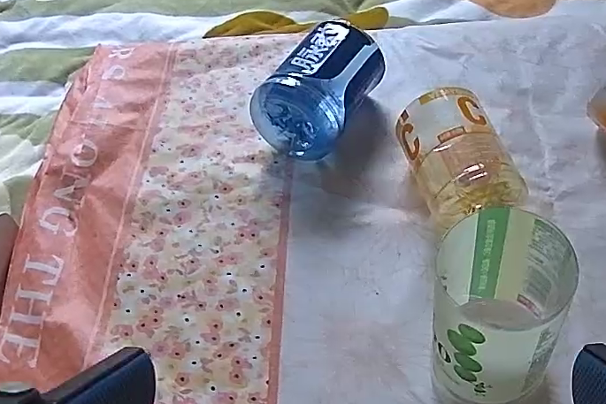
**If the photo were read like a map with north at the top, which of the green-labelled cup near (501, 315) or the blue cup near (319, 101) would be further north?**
the blue cup

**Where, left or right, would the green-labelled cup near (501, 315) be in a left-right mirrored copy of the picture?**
left

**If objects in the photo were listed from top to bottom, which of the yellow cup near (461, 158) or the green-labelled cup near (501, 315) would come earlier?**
the yellow cup

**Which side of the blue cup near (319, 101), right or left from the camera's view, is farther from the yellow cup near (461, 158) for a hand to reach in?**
left

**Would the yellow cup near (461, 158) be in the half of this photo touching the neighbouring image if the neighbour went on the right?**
yes

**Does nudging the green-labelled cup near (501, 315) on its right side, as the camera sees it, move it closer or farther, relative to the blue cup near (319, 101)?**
closer

